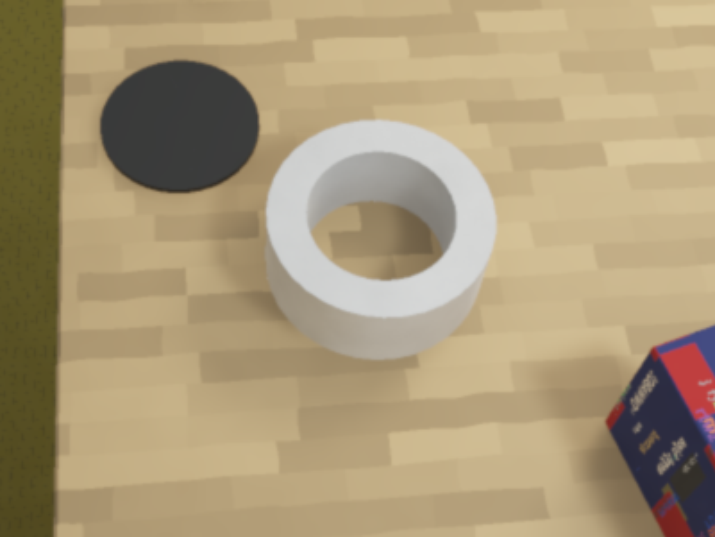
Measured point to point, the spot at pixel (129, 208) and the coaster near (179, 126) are 58 millimeters apart.
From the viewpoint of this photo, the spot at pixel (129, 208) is 664 millimeters away.
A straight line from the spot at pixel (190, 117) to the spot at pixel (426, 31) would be 155 millimeters long.
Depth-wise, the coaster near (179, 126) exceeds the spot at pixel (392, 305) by 95 millimeters.
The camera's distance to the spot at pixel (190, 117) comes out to 691 millimeters.
